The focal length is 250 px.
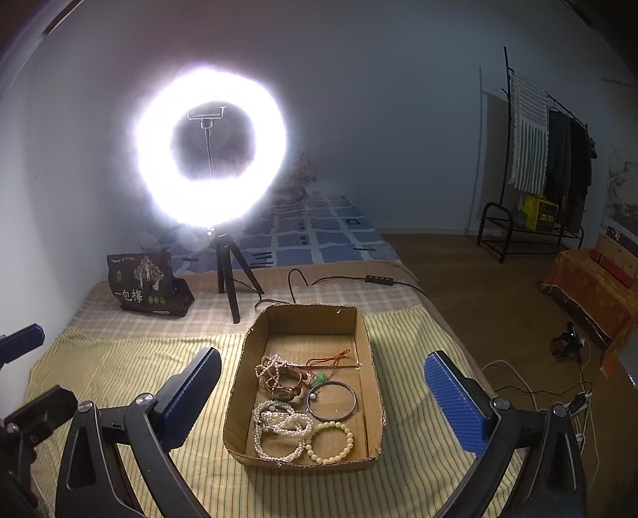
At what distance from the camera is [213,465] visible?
8.54 inches

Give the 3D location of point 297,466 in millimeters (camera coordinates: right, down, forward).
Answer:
(-23, 184, 185)

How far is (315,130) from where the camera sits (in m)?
1.420

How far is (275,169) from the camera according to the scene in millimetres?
394

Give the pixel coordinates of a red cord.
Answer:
(331, 358)

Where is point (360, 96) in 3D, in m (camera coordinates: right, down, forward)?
(0.267, -1.221, 1.317)

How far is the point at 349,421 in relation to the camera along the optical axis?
0.918ft

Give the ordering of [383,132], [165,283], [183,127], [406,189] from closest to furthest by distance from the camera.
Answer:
[183,127], [165,283], [383,132], [406,189]

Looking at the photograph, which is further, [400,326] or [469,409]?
[400,326]

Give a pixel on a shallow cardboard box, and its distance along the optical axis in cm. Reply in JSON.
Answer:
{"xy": [361, 330], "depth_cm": 37.6}

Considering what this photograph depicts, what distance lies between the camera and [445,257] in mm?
1505

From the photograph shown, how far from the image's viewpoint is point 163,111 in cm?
27.9

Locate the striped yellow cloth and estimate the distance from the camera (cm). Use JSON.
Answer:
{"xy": [120, 358], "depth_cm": 34.3}

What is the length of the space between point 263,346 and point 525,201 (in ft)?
7.144

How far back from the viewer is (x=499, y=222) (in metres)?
1.486

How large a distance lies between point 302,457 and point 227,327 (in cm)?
29.9

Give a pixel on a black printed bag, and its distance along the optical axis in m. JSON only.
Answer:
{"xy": [146, 285], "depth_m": 0.446}

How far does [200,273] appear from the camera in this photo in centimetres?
64.0

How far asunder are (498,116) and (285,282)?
226.2 centimetres

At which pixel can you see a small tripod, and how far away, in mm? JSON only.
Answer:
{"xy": [230, 284], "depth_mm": 469}

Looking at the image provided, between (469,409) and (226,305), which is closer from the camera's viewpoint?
(469,409)

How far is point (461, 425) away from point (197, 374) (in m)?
0.101

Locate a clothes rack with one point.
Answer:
[508,133]
